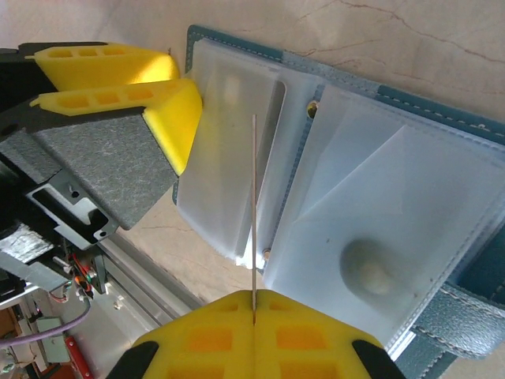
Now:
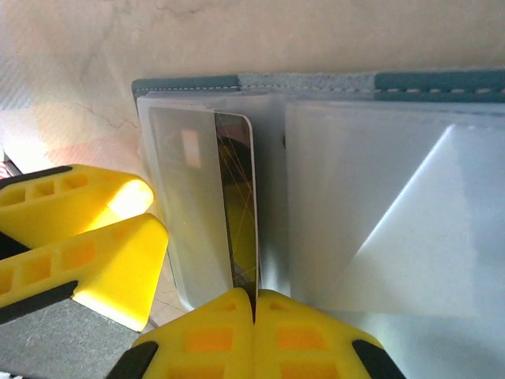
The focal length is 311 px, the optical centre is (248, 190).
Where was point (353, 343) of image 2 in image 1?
on the gripper
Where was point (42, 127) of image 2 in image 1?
hidden
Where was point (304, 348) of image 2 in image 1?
on the gripper
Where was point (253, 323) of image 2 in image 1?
on the gripper
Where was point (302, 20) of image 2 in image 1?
out of view
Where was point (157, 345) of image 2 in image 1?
on the gripper
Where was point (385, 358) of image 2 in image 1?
on the gripper
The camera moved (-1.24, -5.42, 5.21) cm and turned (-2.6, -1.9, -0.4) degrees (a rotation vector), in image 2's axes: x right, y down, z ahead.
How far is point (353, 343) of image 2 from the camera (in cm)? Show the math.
Same point in image 1: it moves with the camera, so can't triangulate
Depth ~ 6.2 cm
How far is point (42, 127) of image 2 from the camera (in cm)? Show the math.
Same point in image 1: hidden, so can't triangulate
Depth ~ 27.0 cm
